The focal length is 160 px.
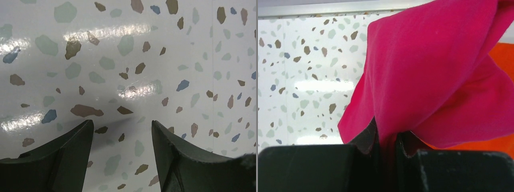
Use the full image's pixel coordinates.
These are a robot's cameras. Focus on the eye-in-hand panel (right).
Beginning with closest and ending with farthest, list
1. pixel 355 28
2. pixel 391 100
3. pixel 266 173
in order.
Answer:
pixel 266 173, pixel 391 100, pixel 355 28

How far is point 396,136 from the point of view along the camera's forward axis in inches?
3.61

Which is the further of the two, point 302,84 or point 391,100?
point 302,84

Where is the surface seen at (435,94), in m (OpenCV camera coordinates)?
(0.034, -0.003, 0.117)

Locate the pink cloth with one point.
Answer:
(434, 68)

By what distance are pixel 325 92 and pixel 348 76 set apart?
0.212ft

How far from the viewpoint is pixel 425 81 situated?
115 millimetres

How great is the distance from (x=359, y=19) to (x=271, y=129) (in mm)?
322

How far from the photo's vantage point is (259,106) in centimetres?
36.5

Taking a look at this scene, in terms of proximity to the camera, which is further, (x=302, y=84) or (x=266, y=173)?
(x=302, y=84)

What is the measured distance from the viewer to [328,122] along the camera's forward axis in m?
0.350

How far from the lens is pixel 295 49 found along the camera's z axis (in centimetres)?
34.5

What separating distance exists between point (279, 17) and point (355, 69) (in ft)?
0.691

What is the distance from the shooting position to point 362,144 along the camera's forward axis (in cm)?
7.7

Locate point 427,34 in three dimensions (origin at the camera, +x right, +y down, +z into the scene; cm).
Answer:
(2.8, -4.6, 11.3)

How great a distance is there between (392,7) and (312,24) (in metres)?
0.177

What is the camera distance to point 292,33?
0.343 meters

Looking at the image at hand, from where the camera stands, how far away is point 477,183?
0.095 feet
